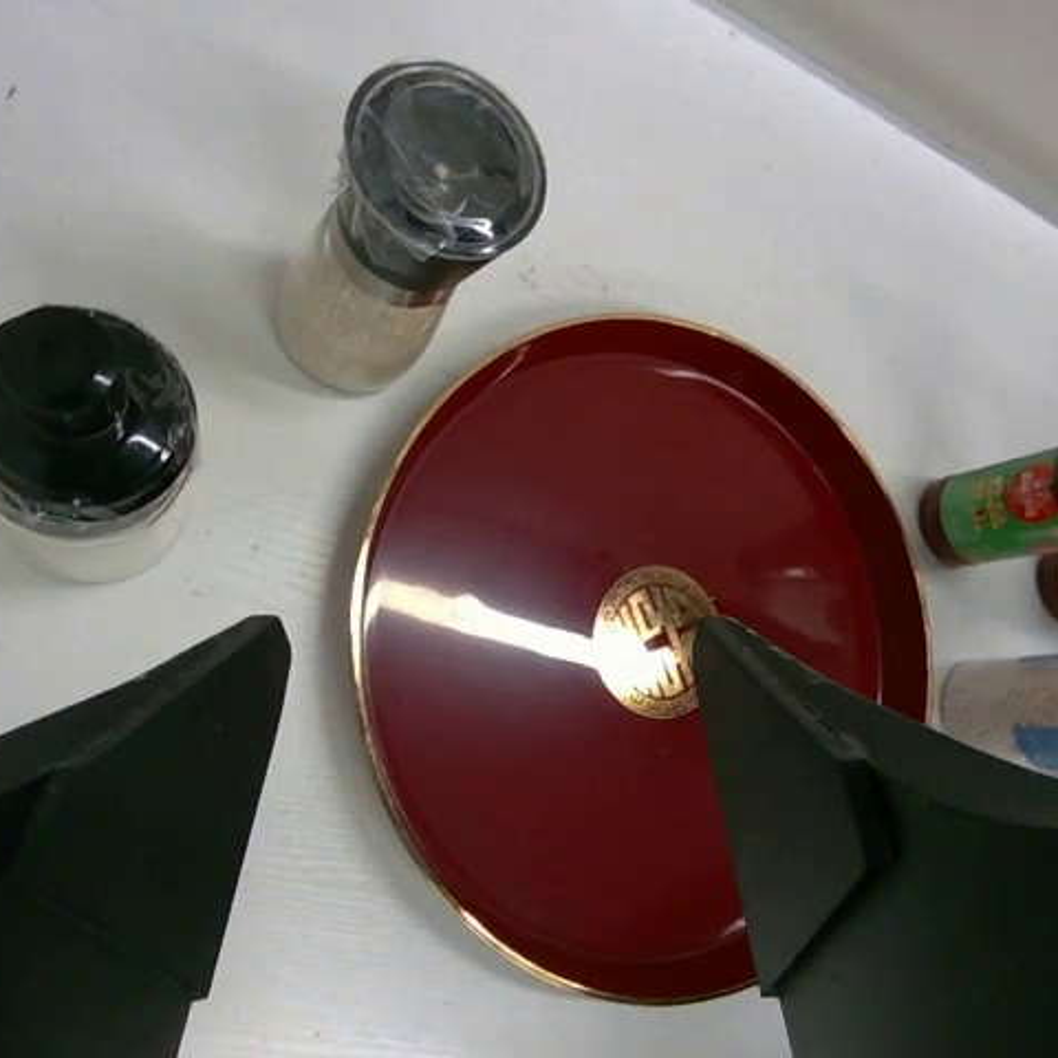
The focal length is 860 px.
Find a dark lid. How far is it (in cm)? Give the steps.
Location: (73, 413)
Endpoints: (22, 316), (126, 523)
Apparent size = sqrt((126 - 22)^2 + (523 - 316)^2) = 232 px
Physical size: about 5.7 cm
Depth = focal length * physical size / apparent size = 860 * 5.7 / 232 = 21.1 cm
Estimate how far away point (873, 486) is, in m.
0.446
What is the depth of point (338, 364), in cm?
33.7
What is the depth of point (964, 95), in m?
0.546
